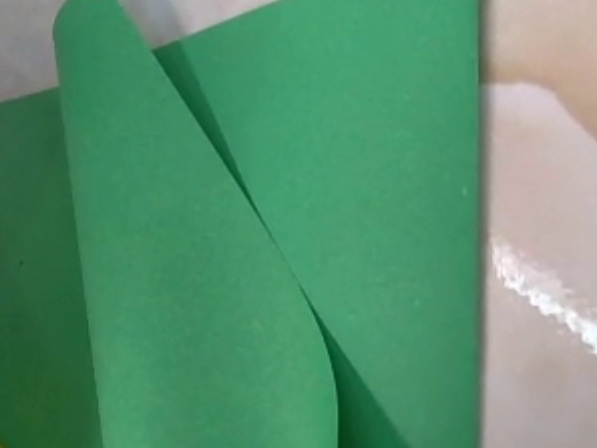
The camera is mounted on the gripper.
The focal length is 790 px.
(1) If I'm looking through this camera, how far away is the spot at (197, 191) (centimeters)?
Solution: 11.5 cm.
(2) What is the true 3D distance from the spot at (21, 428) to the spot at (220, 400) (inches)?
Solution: About 1.7 in, straight-line.
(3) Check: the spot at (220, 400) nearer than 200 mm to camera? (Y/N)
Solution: Y
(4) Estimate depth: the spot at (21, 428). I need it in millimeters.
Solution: 128 mm from the camera.
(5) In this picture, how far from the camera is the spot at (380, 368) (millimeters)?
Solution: I'd estimate 97 mm.
